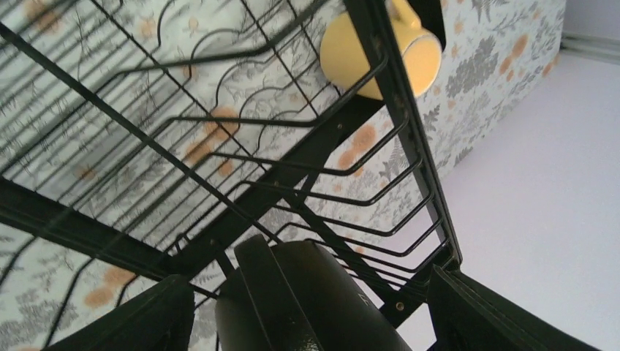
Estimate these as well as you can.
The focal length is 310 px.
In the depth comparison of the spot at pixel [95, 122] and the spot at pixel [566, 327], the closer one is the spot at pixel [95, 122].
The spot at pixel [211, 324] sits 505 millimeters from the camera.
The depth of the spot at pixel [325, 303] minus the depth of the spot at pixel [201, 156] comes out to -209 millimeters.
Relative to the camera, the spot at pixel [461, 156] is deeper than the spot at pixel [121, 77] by 391 millimeters.
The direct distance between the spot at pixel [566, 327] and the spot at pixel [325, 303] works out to 508 millimeters.
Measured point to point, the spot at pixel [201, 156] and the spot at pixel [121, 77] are 109 millimeters apart.
